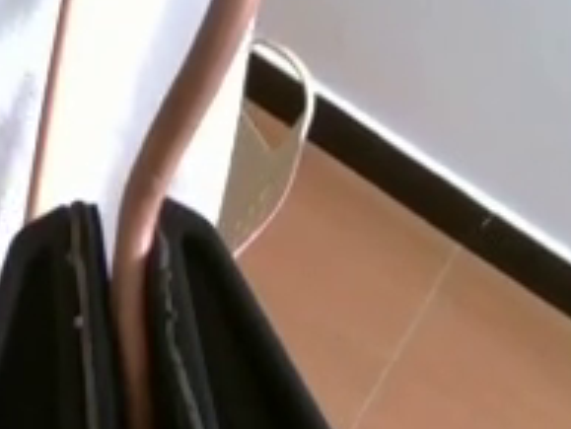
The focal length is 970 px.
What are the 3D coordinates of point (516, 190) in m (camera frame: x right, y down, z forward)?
(0.339, -0.033, 1.631)

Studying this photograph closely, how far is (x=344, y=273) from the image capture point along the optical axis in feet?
5.147

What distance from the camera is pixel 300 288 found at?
1519 millimetres

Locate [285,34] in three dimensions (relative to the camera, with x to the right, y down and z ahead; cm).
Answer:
(-1.0, -29.4, 165.2)

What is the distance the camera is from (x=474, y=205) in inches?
64.93

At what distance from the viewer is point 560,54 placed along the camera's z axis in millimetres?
1466

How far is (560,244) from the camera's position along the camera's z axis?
64.76 inches

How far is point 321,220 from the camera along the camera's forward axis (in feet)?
5.311

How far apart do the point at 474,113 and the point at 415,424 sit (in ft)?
1.567

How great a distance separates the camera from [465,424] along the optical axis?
1485mm

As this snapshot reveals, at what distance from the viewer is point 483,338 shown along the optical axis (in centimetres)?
159.5

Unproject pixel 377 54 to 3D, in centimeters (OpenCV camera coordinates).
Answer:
(12.9, -24.6, 160.0)

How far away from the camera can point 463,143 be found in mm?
1621
